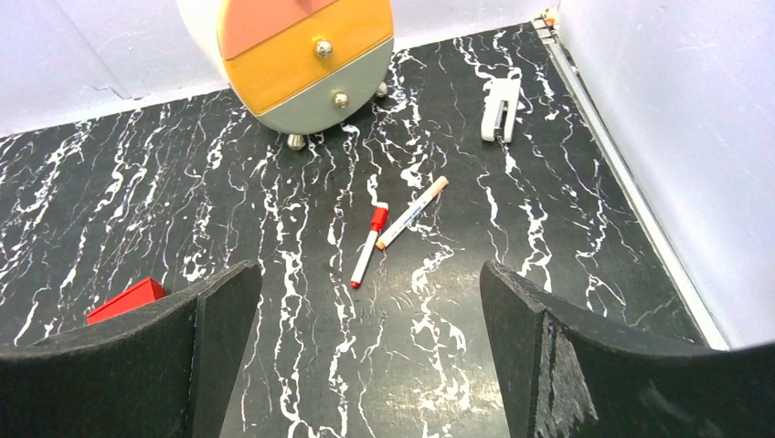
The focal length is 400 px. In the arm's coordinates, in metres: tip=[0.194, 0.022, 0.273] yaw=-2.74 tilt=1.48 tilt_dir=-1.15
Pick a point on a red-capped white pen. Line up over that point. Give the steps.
Red-capped white pen: pixel (380, 212)
Where the gripper would land: (436, 402)
Offset right in the image ≈ -0.048 m
Offset up in the image ≈ 0.215 m
Image right, in the arm's axes = (cos(yaw), sin(yaw)) = (cos(-2.74), sin(-2.74)) = (-0.920, -0.391)
Image up, in the arm's axes = (-sin(yaw), cos(yaw)) = (0.391, -0.920)
Move = offset right × image right + offset up × image up = -0.048 × (-0.920, -0.391) + 0.215 × (0.391, -0.920) = (0.128, -0.179) m
Goal = tip + move = (0.194, 0.022) + (0.128, -0.179) = (0.322, -0.157) m
Distance to move = √(0.128² + (-0.179)²) = 0.220 m
Lined up already (within 0.02 m)? 0.220 ≥ 0.02, so no
